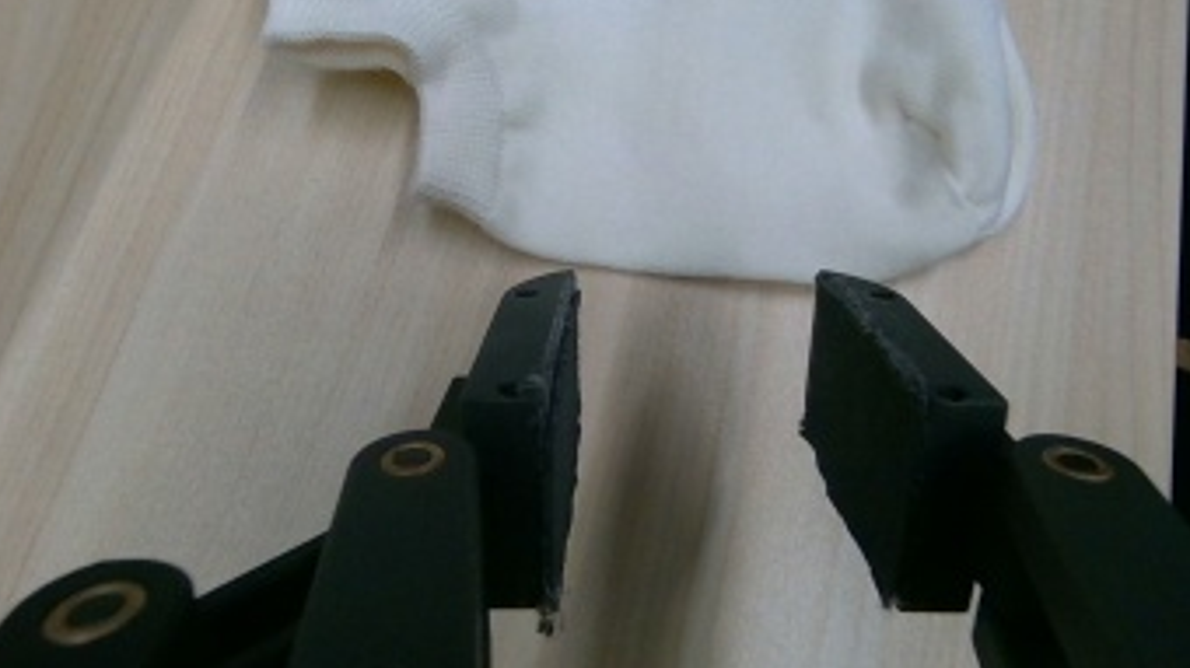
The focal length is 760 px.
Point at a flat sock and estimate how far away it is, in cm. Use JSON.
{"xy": [712, 89], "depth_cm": 15.2}
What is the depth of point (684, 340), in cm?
13.9
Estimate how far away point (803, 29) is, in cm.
15.7
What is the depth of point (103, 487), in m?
0.124
